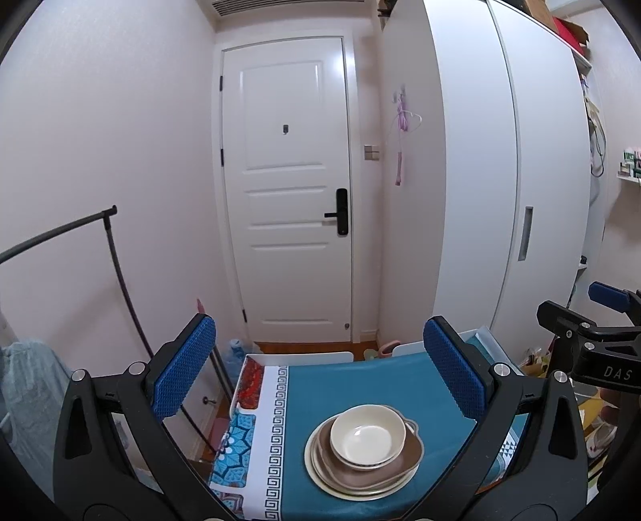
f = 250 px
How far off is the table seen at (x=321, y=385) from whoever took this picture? 56.1 centimeters
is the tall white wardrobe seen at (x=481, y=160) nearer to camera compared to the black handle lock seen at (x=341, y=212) Yes
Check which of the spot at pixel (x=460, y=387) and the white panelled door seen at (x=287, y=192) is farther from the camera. The white panelled door seen at (x=287, y=192)
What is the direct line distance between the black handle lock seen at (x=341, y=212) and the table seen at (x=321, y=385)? 113.1 centimeters
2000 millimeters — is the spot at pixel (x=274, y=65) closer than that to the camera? Yes
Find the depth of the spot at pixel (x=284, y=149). 142.1 centimeters
